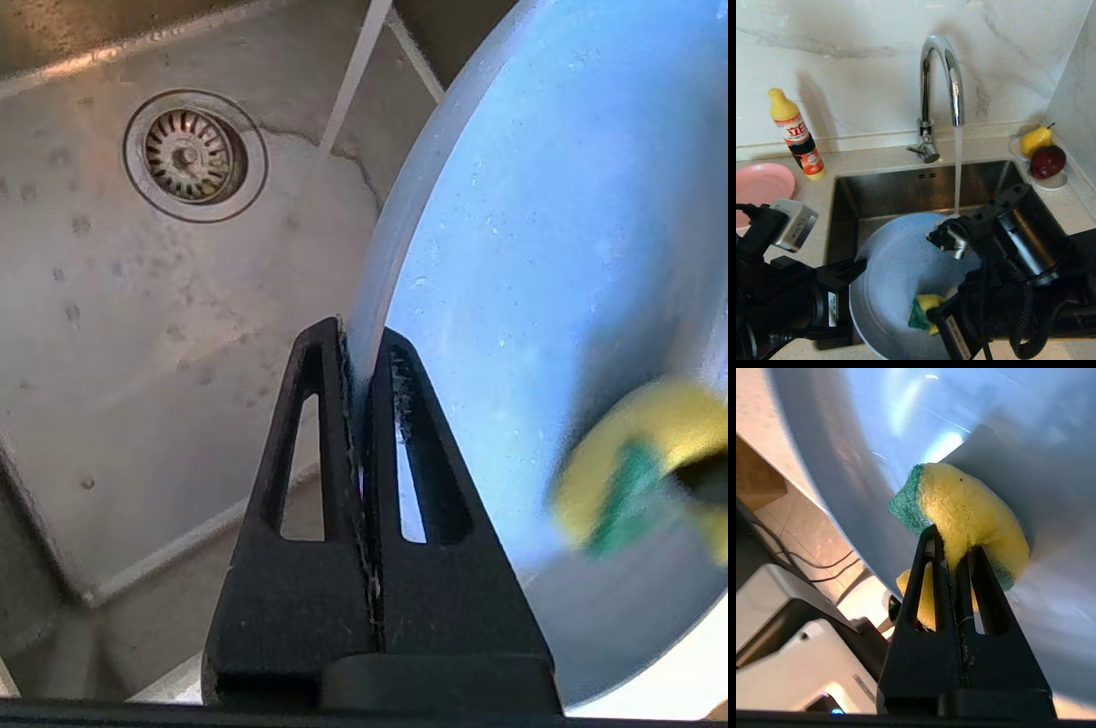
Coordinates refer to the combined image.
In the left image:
Operator: So how far away from us is the basin at 36,304 in this picture? In centimetres, please.
Robot: 46.3
Operator: Say the depth of the point at 113,519. In centimetres, please.
Robot: 45.2
Operator: For this photo, is the point at 525,459 or the point at 126,482 closer to the camera?
Robot: point at 525,459
Operator: Work out how far the point at 28,407 is from the camera's viewpoint. In centimetres, please.
Robot: 44.7
Operator: Give me the difference in range between the point at 115,217 and the point at 698,241, the first being farther. In centimetres, please.
Robot: 29.2
